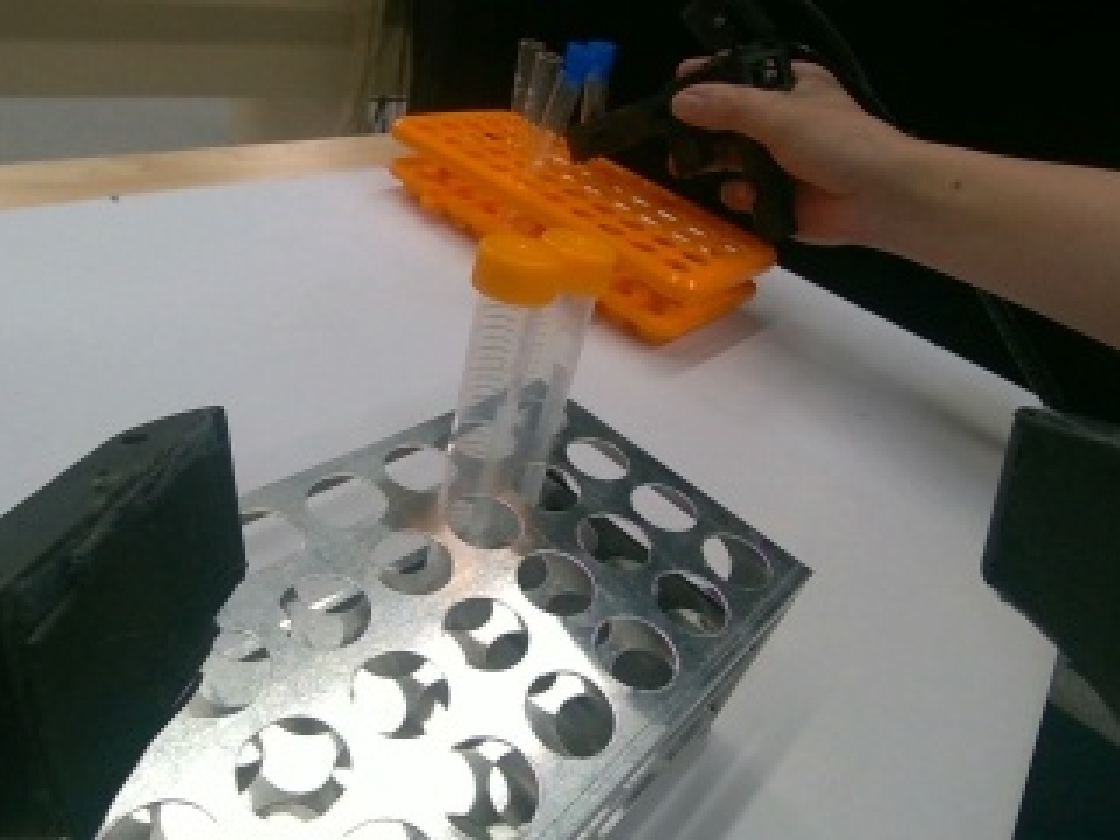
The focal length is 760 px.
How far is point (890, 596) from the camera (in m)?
0.32
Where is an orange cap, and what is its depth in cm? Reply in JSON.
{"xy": [519, 267], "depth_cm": 17.6}
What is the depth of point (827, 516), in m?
0.35
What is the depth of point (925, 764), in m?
0.25
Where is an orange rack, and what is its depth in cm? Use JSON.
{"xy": [498, 187], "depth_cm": 45.7}
